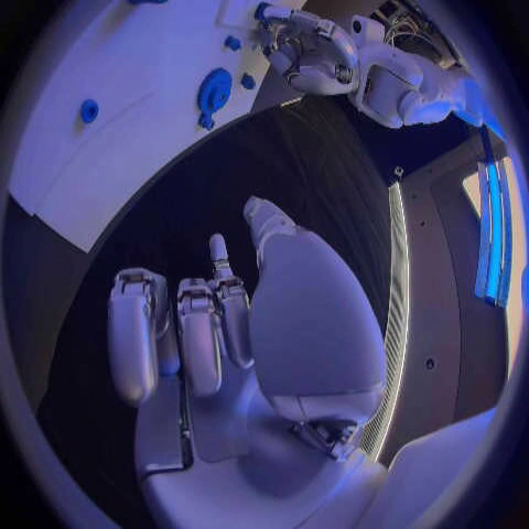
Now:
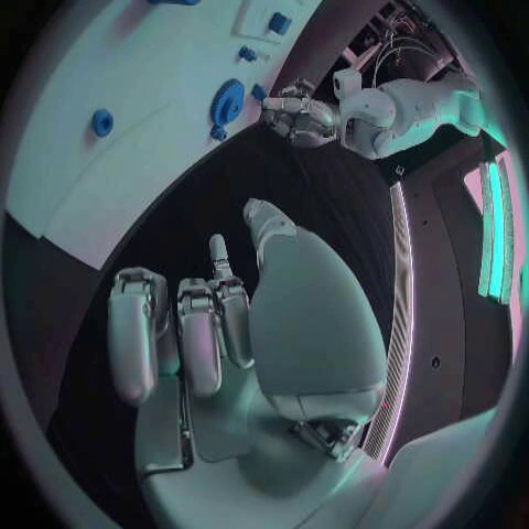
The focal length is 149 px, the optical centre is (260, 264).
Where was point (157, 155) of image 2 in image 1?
[144, 142]
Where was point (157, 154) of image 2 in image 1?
[144, 141]
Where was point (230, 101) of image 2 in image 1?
[218, 90]
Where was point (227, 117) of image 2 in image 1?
[215, 106]
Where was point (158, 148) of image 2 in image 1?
[144, 134]
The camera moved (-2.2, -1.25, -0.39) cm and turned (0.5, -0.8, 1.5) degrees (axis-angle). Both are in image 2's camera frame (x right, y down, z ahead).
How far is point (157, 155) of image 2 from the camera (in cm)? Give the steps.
In image 1: (144, 142)
Lens distortion: too large to triangulate
Depth by eye ≈ 12.8 cm
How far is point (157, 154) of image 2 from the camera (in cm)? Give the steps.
In image 1: (144, 141)
Lens distortion: too large to triangulate
Depth by eye ≈ 12.7 cm
